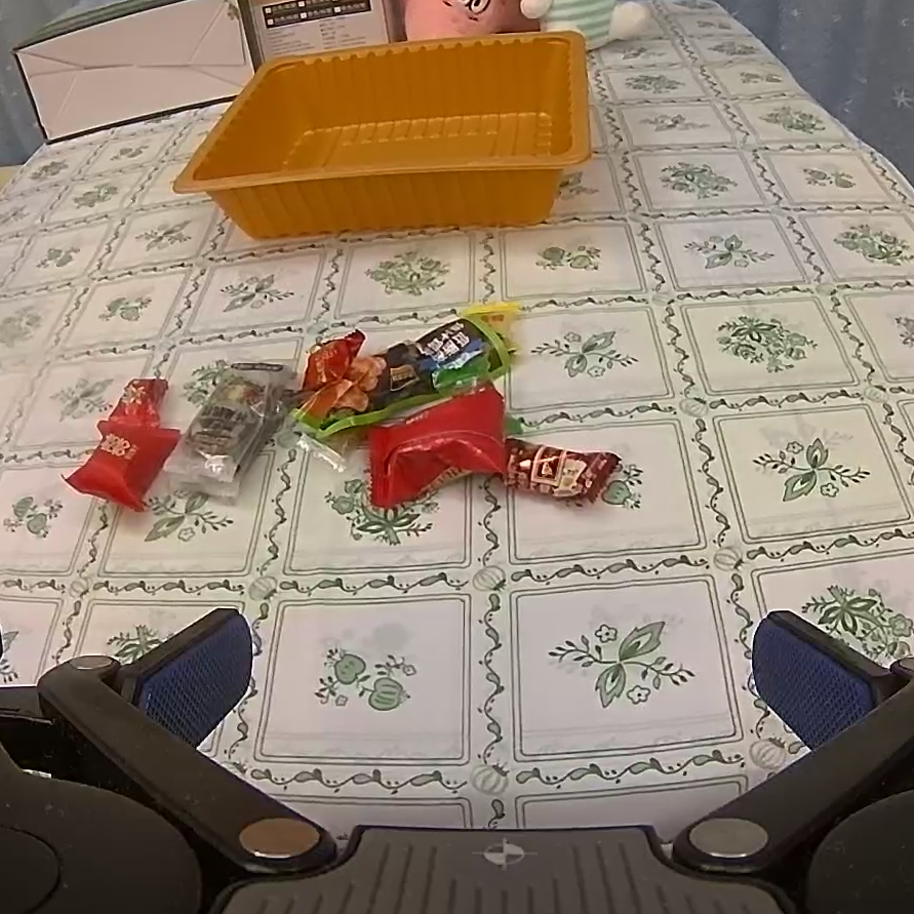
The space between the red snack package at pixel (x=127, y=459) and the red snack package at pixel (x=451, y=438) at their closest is 4 in.
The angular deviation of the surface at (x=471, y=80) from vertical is 10°.
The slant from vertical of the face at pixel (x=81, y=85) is 3°.
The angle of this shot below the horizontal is 49°.
